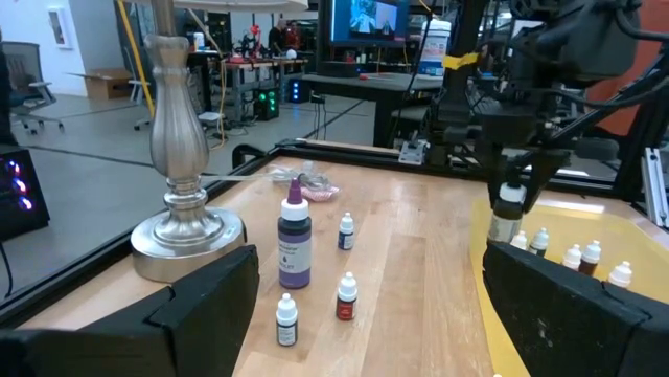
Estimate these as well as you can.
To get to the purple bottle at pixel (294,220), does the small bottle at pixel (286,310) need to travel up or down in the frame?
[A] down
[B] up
[B]
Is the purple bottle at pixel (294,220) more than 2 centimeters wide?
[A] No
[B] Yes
[B]
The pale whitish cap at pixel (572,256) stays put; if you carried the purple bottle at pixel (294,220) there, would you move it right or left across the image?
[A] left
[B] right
[B]
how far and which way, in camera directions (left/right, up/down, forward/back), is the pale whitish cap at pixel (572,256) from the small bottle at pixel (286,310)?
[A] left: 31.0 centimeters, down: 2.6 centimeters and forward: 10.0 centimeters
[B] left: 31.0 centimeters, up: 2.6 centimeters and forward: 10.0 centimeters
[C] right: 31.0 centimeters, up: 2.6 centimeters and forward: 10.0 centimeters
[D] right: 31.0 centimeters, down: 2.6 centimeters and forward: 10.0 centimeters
[C]
